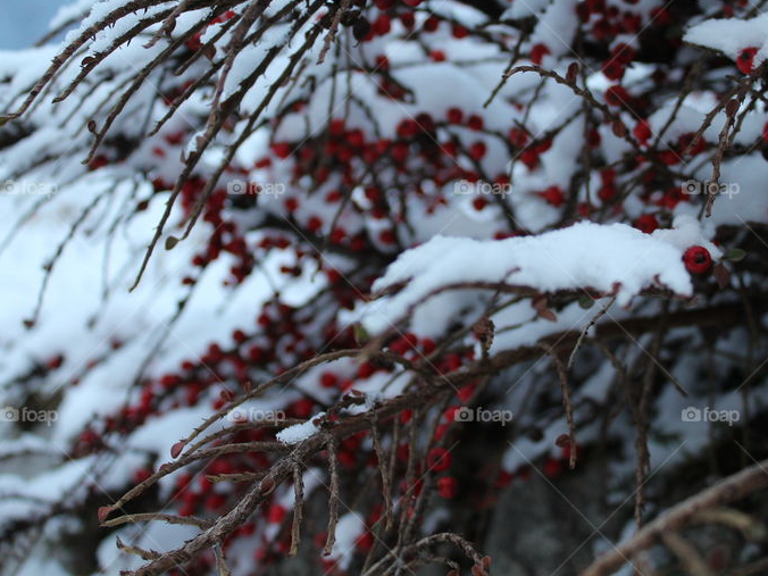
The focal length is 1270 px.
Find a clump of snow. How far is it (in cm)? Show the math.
Pixel: (540, 265)
Opposite edges: (376, 285), (714, 248)
Size in pixels = sqrt((714 - 376)^2 + (285 - 248)^2) = 340 px
Actual size ≈ 7.0 cm
Distance = focal length * actual size / size in pixels = 1270 * 7.0 / 340 = 26.1 cm
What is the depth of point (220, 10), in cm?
27.3
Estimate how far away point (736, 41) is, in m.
0.31
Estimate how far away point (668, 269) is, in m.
0.25
